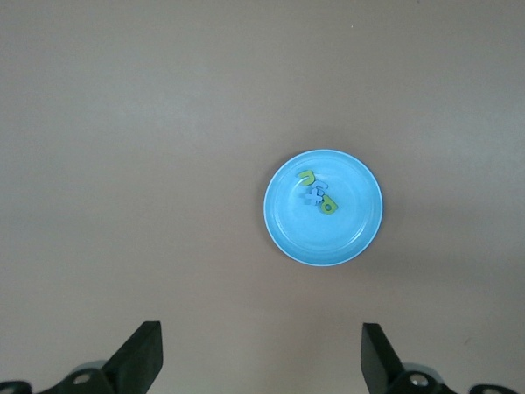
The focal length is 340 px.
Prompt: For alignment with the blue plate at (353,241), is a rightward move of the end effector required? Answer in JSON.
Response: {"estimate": true}

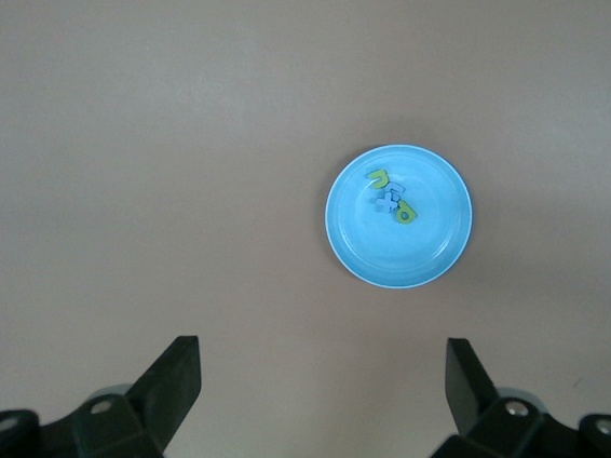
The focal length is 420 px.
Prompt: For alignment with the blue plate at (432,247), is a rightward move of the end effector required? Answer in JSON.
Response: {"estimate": true}

